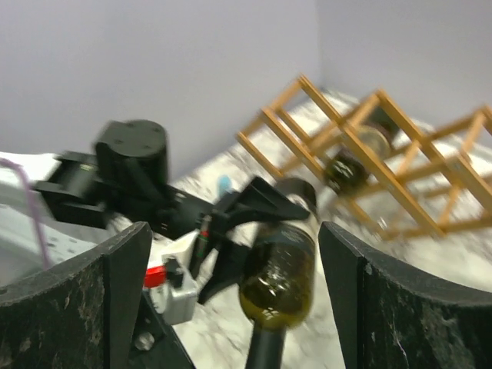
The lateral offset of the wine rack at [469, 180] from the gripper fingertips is twenty-eight centimetres right.
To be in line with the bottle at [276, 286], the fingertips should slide three centimetres right.
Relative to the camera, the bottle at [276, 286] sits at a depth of thirty centimetres.
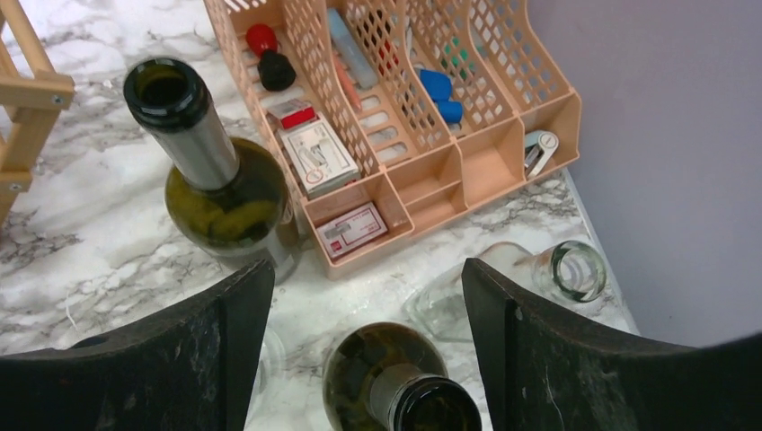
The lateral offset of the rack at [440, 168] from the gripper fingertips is seven centimetres right.
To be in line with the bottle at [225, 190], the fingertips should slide eight centimetres left.
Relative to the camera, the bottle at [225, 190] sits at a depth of twenty-one centimetres.
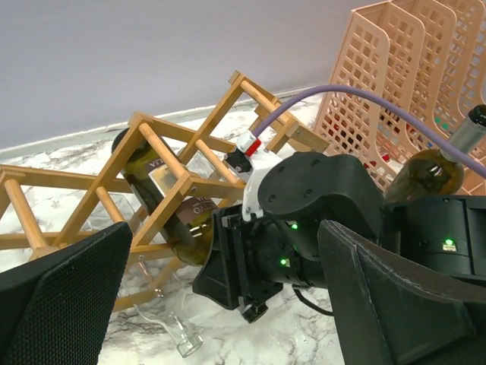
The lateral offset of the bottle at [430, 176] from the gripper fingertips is twenty-five centimetres right.
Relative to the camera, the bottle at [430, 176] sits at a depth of forty-two centimetres.
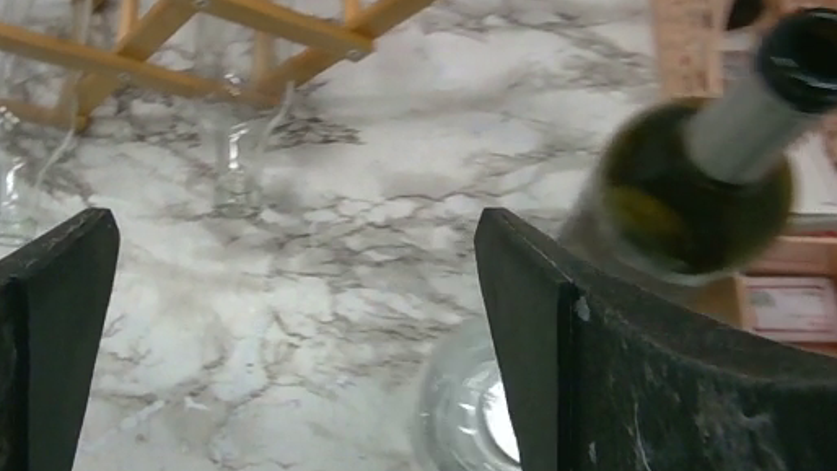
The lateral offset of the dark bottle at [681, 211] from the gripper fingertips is fourteen centimetres right.
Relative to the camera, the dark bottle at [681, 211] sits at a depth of twenty-six centimetres.
